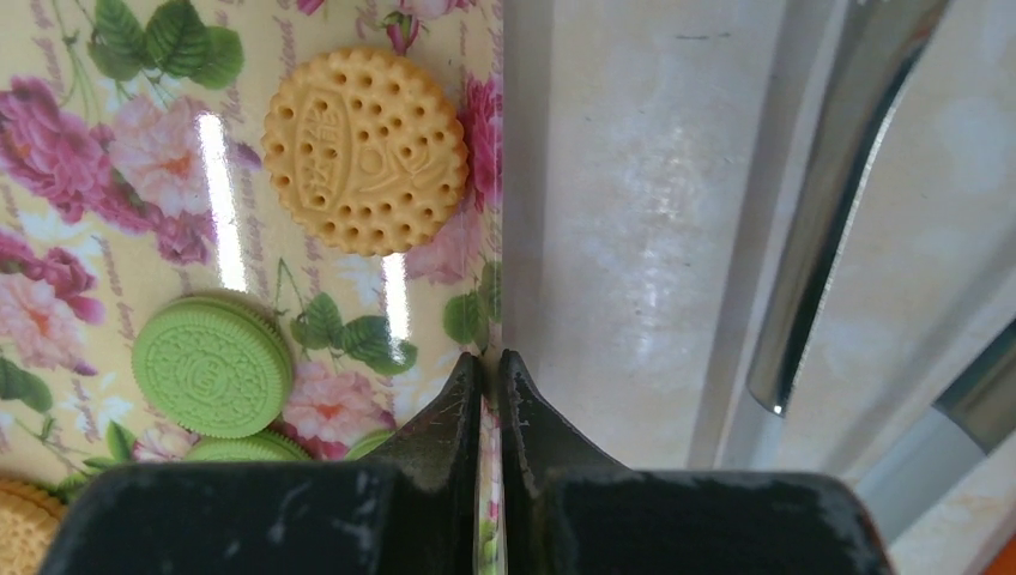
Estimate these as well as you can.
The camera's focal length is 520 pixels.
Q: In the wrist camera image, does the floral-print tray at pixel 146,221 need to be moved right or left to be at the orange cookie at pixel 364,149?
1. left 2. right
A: 2
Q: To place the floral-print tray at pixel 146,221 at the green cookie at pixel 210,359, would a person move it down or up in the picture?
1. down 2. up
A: 1
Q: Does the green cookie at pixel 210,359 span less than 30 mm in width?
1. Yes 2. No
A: 2
